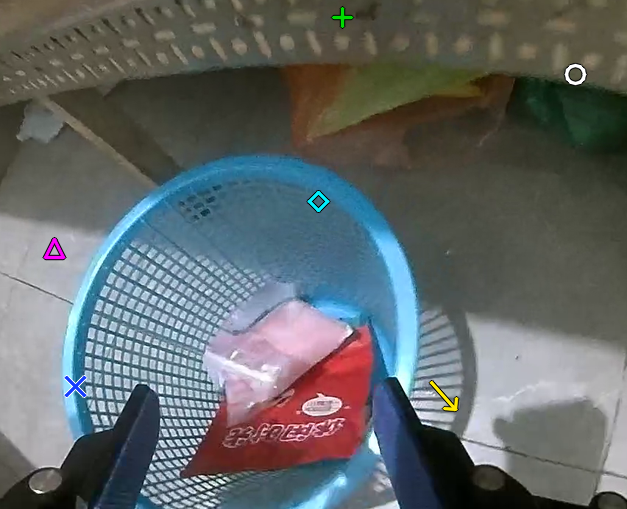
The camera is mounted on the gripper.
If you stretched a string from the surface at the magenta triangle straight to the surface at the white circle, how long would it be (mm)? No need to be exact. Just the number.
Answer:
746
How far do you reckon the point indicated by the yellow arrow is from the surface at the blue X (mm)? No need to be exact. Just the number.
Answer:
321
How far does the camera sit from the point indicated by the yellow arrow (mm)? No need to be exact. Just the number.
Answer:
385
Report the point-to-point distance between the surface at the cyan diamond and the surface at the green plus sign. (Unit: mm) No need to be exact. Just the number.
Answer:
143
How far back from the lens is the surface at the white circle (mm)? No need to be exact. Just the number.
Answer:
144
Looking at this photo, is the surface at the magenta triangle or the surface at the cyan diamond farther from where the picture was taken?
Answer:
surface at the magenta triangle
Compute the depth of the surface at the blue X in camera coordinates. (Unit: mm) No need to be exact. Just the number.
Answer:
273
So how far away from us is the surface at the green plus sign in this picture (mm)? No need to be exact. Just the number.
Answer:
161
